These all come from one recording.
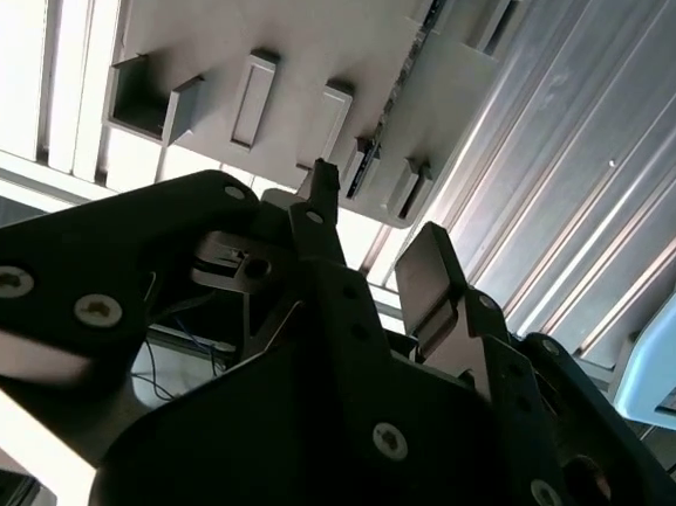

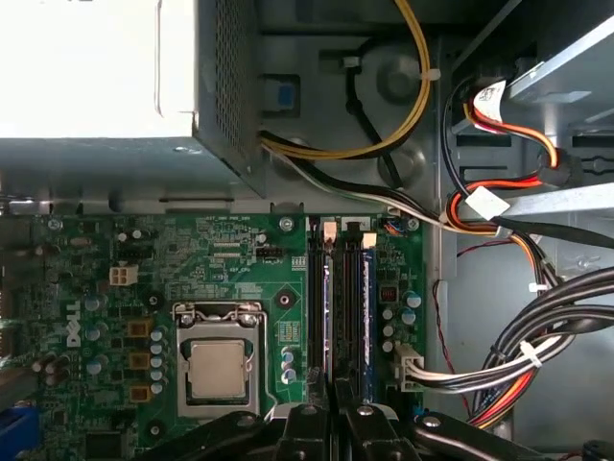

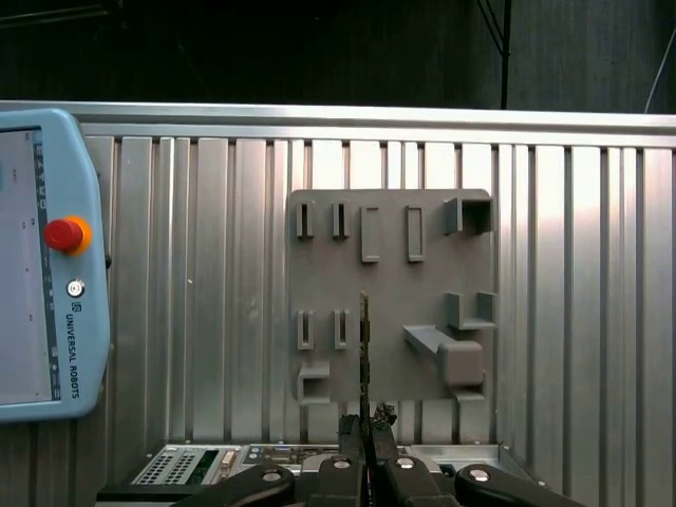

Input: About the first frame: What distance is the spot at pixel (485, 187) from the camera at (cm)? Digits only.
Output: 31
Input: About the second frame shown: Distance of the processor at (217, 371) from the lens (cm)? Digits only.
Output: 21
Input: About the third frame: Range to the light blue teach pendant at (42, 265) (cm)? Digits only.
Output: 39
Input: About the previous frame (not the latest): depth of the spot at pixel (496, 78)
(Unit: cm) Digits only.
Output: 16
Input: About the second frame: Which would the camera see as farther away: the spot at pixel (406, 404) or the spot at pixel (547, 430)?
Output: spot at pixel (547, 430)
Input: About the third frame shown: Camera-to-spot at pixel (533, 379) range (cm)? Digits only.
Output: 44
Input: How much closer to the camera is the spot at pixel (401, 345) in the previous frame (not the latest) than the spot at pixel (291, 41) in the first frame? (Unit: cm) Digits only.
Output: 6
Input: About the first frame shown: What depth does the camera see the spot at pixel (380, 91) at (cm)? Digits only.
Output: 28
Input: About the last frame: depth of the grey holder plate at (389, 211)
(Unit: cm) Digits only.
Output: 43
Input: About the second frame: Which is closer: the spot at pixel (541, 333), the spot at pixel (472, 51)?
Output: spot at pixel (541, 333)
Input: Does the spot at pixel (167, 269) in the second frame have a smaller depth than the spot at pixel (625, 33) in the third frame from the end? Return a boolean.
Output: True
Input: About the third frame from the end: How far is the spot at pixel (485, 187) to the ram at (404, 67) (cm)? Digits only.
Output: 10
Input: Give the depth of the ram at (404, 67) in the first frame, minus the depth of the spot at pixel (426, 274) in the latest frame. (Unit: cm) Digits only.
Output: -17
